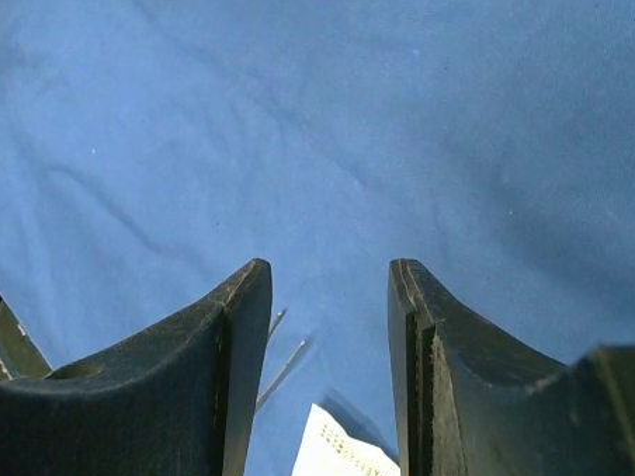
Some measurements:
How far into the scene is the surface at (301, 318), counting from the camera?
0.278 m from the camera.
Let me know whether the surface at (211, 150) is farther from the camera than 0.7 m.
No.
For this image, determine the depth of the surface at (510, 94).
Close to 0.200 m.
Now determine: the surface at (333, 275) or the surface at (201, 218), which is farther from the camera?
My answer is the surface at (201, 218).
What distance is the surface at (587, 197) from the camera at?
About 0.189 m.
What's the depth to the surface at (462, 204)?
Around 0.218 m.
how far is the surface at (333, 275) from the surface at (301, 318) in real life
Best guess: 0.031 m.
